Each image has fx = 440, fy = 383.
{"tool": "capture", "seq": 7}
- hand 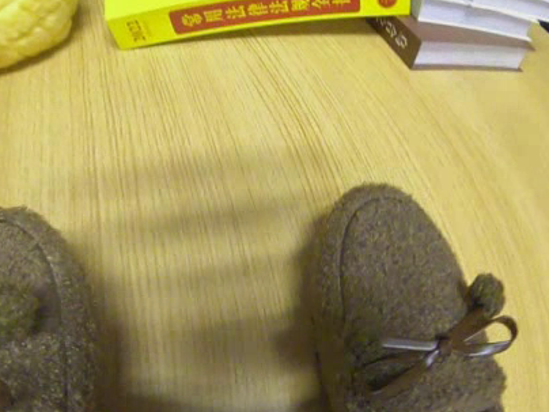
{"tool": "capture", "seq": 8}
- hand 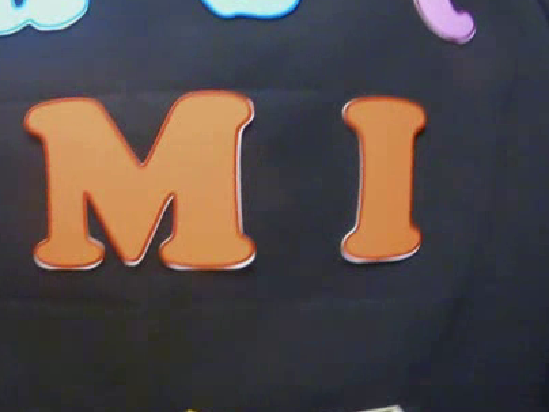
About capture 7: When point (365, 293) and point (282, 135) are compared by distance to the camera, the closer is point (365, 293).
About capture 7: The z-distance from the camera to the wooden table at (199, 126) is 31 cm.
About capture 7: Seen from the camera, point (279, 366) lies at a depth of 23 cm.
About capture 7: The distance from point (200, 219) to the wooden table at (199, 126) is 8 cm.
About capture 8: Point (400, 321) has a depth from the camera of 75 cm.
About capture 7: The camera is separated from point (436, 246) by 21 cm.
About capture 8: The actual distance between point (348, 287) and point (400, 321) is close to 13 cm.
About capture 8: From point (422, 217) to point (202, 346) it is 45 cm.
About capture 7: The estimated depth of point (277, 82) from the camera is 34 cm.
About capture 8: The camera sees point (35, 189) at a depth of 65 cm.
